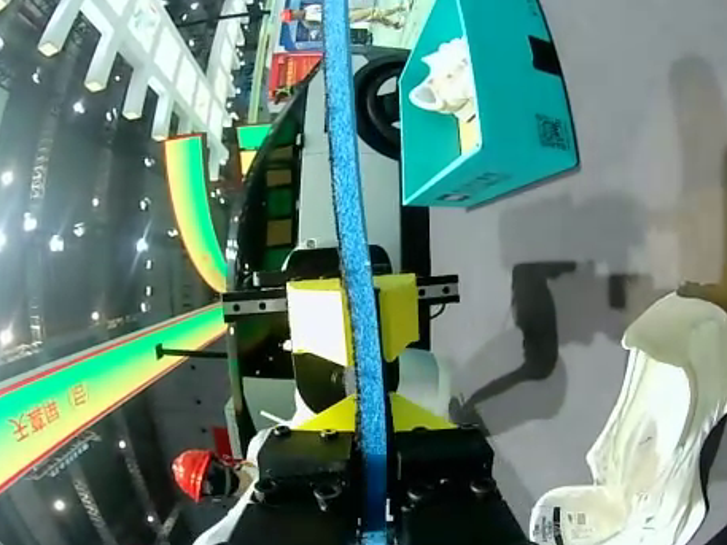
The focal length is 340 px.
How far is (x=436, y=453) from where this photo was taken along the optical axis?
76 millimetres

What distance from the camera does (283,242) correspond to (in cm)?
277.7

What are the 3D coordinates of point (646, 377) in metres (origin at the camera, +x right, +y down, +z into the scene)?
(0.210, 0.079, 0.176)

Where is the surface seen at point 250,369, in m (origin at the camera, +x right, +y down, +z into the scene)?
(-0.972, 0.827, 2.698)

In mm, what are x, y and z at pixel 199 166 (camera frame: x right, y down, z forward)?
(-3334, -2155, 6037)

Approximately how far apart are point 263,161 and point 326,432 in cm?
281.5

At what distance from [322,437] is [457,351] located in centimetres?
72.8

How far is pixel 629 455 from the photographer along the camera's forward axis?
0.18 m

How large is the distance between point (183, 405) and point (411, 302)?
759.1 centimetres

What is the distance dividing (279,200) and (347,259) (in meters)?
2.80

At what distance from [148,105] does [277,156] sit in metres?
5.33

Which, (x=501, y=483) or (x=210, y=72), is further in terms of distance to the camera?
(x=210, y=72)

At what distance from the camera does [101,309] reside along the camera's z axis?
15.827 ft

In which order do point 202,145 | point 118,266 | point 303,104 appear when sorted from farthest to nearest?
point 202,145
point 118,266
point 303,104

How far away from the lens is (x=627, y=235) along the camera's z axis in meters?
0.27

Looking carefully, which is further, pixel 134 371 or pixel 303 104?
pixel 134 371

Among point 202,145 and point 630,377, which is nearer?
point 630,377

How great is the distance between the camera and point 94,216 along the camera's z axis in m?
4.60

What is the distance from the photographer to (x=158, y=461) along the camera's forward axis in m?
5.60

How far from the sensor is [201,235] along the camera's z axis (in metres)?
6.25

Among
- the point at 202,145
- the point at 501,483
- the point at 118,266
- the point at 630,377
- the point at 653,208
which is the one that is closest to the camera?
the point at 630,377

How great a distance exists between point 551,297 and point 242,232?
254.7 cm

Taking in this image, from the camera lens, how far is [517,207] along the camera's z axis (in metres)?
0.49
